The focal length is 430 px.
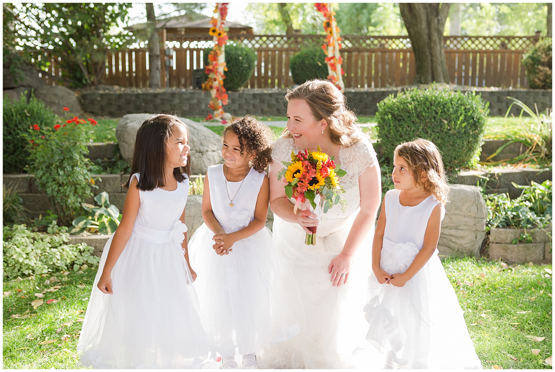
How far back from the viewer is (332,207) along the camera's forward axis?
2.63m

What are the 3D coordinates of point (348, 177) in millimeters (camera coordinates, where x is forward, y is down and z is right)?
(2633, -50, 434)

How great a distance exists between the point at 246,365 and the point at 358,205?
1.17m

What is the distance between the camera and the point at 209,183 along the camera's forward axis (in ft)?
8.59

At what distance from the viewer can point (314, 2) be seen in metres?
7.97

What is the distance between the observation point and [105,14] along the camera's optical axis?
1141 cm

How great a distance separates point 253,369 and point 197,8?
436 inches

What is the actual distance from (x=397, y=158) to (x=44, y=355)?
2.63 metres

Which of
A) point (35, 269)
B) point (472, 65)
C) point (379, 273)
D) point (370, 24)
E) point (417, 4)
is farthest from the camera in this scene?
point (370, 24)

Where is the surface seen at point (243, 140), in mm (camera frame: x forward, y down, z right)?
(2502, -263, -198)

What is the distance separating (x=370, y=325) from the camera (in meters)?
2.39

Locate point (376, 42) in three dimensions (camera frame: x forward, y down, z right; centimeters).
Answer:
(1448, -482, 334)

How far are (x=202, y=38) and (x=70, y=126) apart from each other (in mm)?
8712

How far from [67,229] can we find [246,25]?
14299 mm

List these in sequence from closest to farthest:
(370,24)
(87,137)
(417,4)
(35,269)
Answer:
(35,269) < (87,137) < (417,4) < (370,24)

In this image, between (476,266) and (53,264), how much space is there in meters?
4.30

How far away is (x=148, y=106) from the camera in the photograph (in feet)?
35.0

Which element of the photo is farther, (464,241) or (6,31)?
(6,31)

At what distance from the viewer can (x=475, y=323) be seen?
3299 millimetres

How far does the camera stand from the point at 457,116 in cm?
529

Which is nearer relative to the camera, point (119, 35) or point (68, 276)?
point (68, 276)

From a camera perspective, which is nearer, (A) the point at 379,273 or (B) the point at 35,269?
(A) the point at 379,273

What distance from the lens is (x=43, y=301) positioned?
3.71 metres
